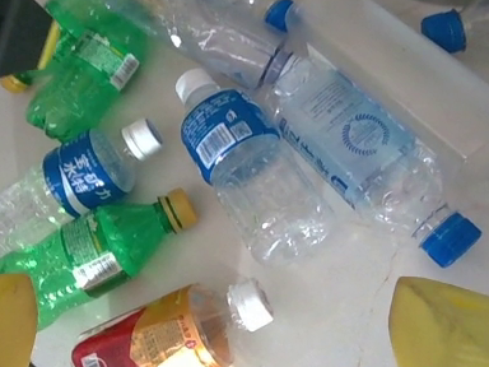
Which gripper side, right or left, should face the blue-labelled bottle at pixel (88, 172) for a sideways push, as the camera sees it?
Left.
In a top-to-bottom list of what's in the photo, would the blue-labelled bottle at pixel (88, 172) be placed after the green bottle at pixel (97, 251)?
No.
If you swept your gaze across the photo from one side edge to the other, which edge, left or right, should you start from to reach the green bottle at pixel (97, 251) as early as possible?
Left.
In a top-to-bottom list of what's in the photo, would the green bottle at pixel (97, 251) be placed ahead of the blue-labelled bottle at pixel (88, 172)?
No.
